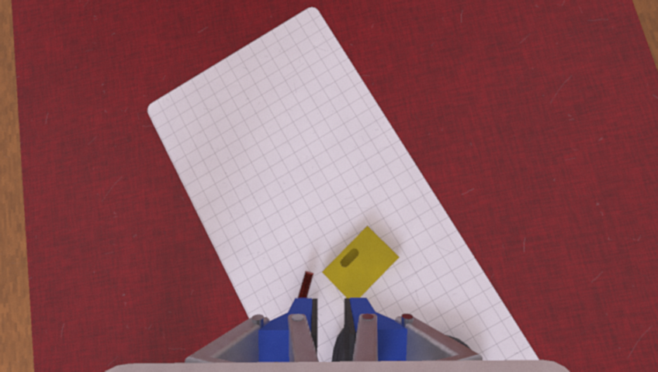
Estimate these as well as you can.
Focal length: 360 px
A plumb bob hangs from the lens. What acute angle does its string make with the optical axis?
10 deg.
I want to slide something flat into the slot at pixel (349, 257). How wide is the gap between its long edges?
0.011 m.
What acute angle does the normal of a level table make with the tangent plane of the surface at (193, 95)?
90 deg.
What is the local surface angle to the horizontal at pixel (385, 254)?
0 deg.
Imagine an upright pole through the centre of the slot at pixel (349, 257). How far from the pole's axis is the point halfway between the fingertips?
0.013 m.
